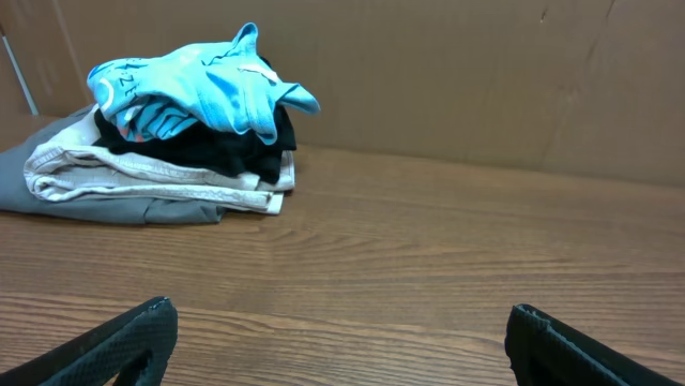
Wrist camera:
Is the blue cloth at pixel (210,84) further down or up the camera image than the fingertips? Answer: up
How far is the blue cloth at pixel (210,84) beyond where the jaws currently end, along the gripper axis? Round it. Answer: 0.32 m
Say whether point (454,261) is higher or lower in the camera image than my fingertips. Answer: higher
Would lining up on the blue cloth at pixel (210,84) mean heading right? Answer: no
